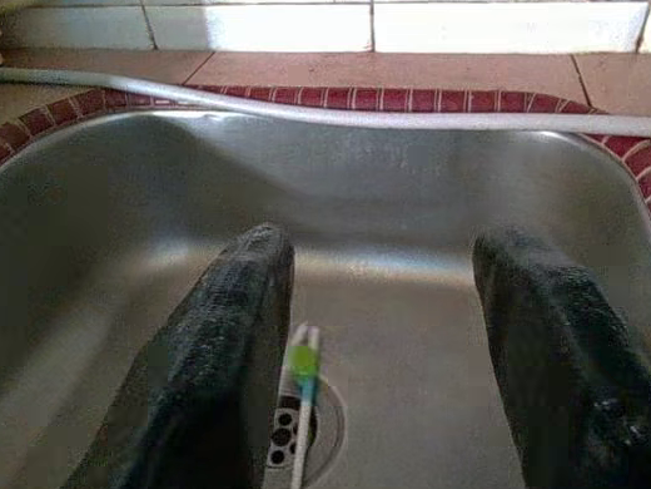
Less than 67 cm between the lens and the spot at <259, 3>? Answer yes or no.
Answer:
Yes
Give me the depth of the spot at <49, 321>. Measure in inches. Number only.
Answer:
15.1
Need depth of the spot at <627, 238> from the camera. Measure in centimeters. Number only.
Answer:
24.9
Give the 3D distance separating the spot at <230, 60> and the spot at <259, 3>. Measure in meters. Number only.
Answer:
0.049
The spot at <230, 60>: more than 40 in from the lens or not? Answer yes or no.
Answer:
No
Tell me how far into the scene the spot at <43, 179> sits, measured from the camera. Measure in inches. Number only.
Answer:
14.3
